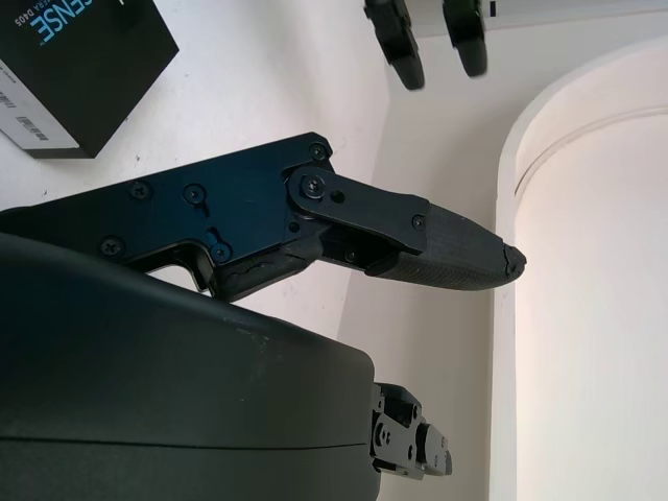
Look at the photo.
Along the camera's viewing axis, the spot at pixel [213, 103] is 33.9 cm out.
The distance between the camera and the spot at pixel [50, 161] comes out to 21.4 cm.
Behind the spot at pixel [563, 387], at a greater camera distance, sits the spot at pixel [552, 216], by 18.4 cm.
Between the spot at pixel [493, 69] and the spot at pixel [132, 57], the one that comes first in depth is the spot at pixel [132, 57].
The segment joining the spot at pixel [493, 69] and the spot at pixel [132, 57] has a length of 124.9 cm.
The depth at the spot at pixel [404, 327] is 95.2 cm.
